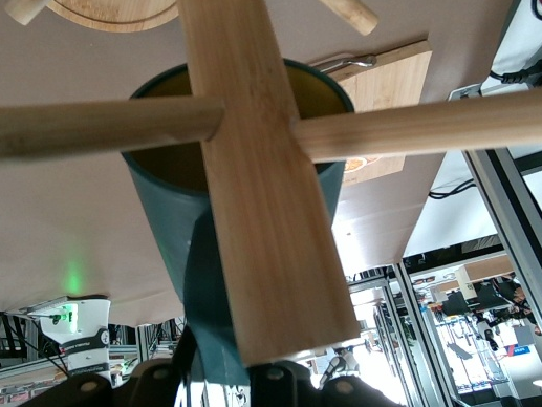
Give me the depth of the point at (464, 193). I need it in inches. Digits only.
40.9

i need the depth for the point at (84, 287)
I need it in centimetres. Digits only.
104.9

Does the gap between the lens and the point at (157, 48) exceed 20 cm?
Yes

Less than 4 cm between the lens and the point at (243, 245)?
No

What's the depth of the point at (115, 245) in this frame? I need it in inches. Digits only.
32.2

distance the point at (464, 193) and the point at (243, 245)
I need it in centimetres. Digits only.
107.0

